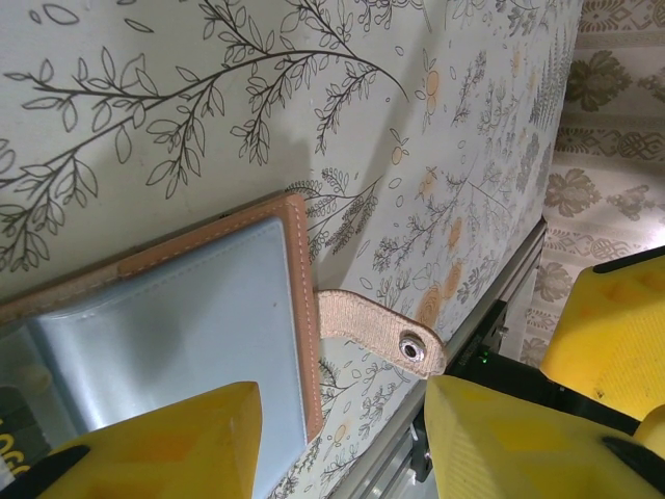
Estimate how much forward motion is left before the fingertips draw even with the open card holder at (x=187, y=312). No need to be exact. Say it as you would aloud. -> One centimetre.
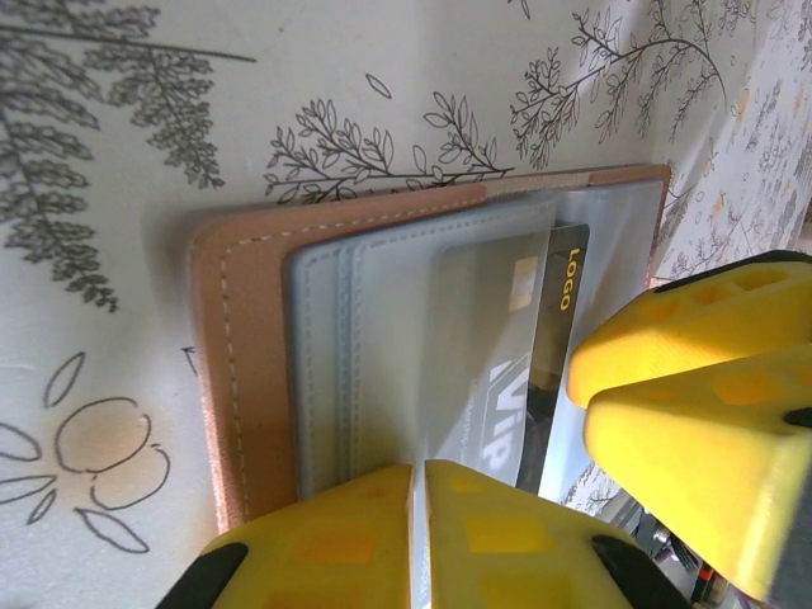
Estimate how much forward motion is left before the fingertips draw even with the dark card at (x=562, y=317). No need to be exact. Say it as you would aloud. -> Four centimetres.
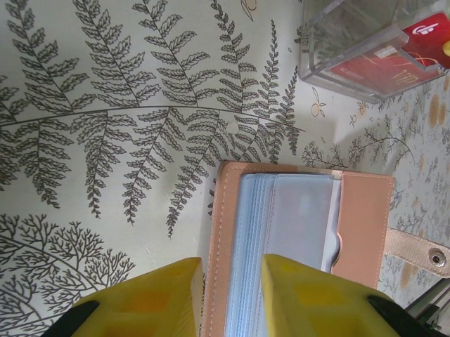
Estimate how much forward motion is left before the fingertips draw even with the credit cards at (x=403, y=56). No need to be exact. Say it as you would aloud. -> Nine centimetres.
